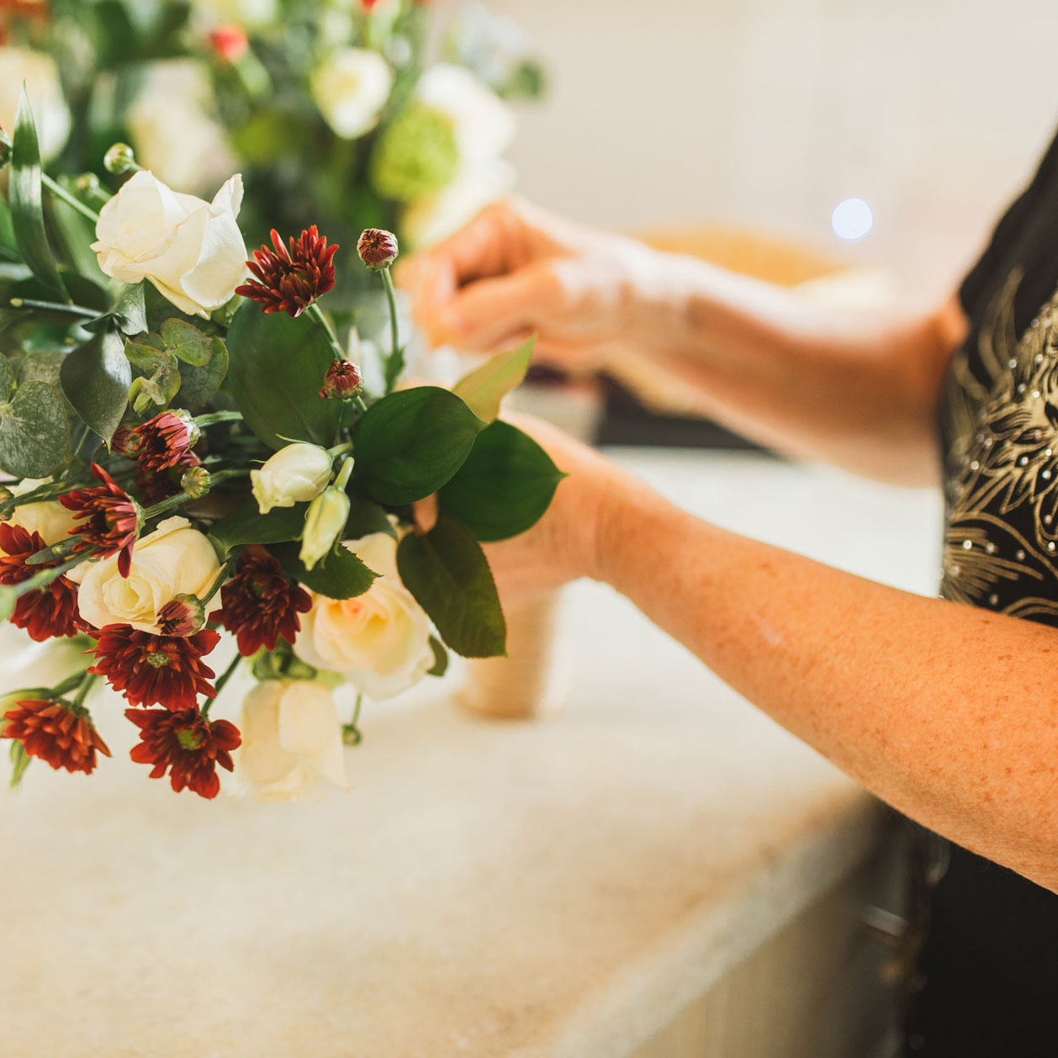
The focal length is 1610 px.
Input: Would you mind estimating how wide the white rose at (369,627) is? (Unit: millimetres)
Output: roughly 66 millimetres
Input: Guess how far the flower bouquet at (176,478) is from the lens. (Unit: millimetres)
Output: 623 millimetres from the camera.
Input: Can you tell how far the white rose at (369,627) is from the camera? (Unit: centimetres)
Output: Somewhere near 64.5 centimetres.
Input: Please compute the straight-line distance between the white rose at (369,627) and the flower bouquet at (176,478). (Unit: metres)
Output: Estimated: 0.099 metres.
